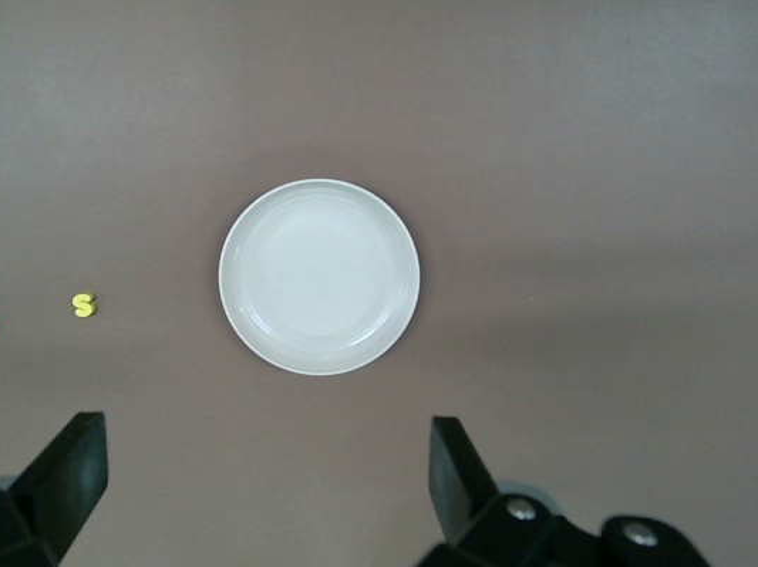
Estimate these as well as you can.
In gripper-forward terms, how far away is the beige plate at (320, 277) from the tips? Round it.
0.40m
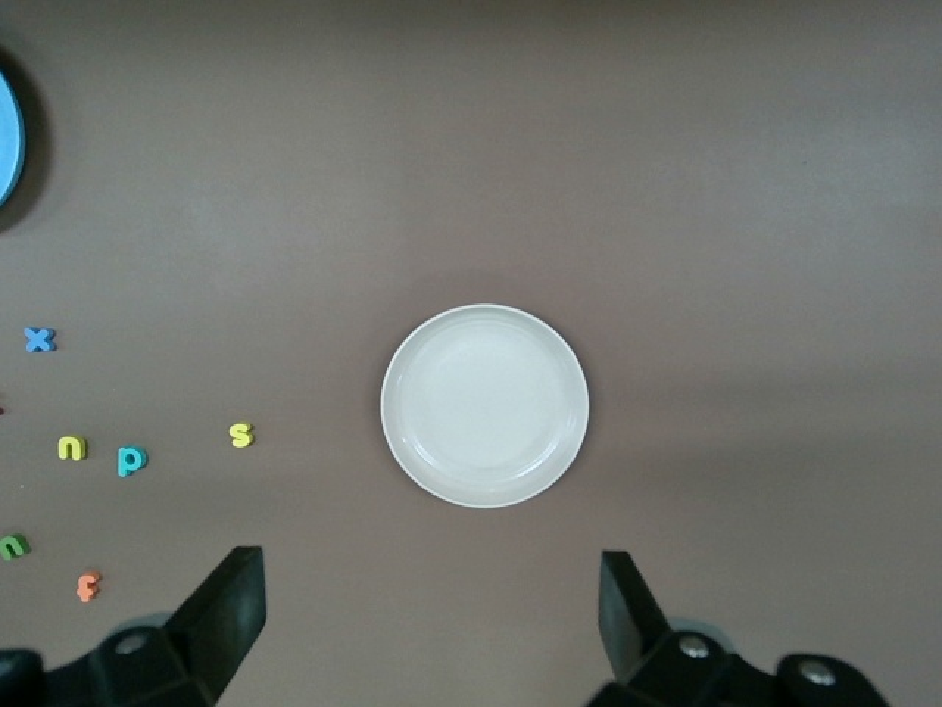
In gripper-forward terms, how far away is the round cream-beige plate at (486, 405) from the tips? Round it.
0.40m
